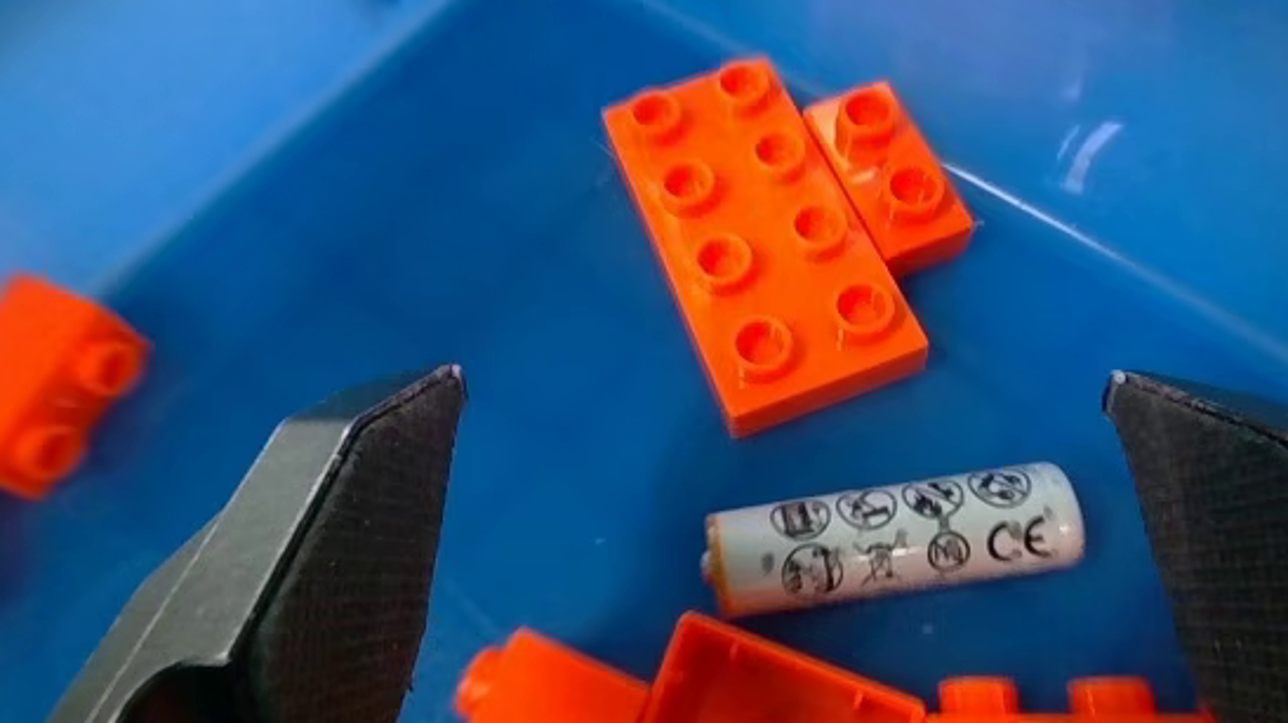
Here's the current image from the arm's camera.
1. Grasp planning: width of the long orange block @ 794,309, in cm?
I'd put it at 3.1cm.
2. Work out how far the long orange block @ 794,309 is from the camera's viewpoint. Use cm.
14.5cm.
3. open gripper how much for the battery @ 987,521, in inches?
It's about 0.6in across.
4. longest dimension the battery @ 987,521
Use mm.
It's 51mm long.
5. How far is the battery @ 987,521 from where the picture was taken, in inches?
Roughly 5.0in from the viewpoint.
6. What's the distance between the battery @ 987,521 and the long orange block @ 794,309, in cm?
~4.2cm
